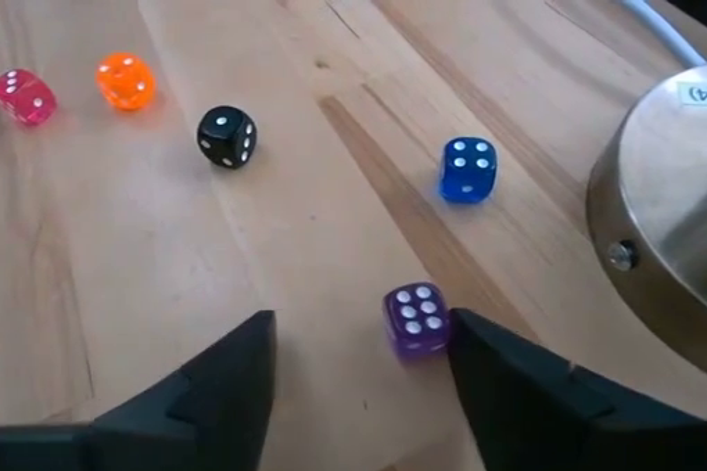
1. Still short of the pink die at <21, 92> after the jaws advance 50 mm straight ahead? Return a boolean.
True
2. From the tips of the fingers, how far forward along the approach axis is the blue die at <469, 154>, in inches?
1.2 in.
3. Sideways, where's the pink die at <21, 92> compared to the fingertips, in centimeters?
Left by 11.6 cm.
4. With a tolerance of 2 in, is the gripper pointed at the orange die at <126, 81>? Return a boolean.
False
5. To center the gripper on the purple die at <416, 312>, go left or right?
Right.
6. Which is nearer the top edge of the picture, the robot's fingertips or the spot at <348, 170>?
The spot at <348, 170>.
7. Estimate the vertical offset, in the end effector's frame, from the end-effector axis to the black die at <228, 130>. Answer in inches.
Up by 1.6 in.
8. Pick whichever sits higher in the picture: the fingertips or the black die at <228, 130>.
The black die at <228, 130>.
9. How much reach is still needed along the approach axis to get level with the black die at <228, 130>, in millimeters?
41 mm.
